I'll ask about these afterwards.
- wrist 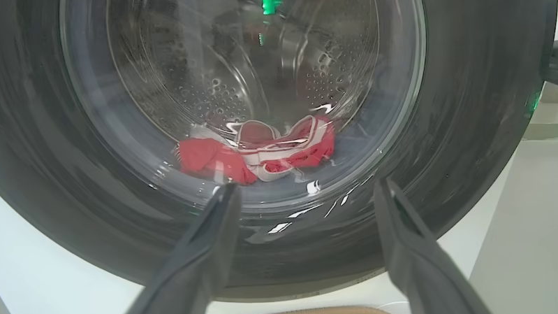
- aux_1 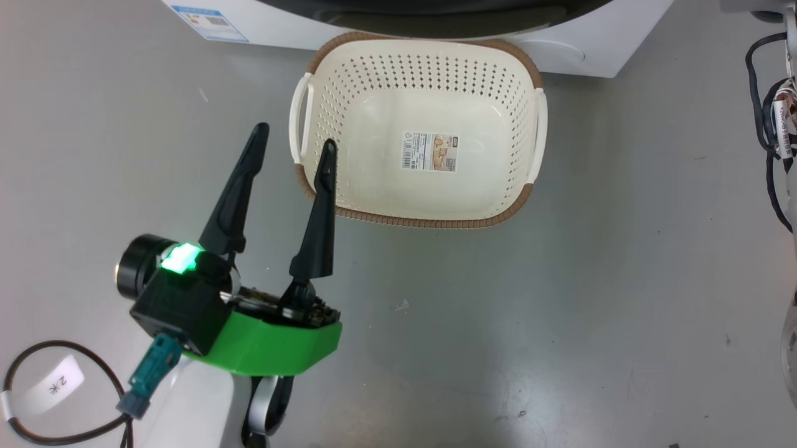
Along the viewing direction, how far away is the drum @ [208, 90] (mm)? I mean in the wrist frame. Around 410mm.
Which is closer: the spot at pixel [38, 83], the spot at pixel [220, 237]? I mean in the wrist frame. The spot at pixel [220, 237].
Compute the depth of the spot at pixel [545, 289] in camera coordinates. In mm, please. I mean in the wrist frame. Around 639mm.
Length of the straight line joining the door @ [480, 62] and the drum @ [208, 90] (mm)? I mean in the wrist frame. Around 289mm.
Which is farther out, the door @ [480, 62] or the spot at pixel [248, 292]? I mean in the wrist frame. The spot at pixel [248, 292].
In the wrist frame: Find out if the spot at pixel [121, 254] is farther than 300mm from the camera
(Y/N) Y.
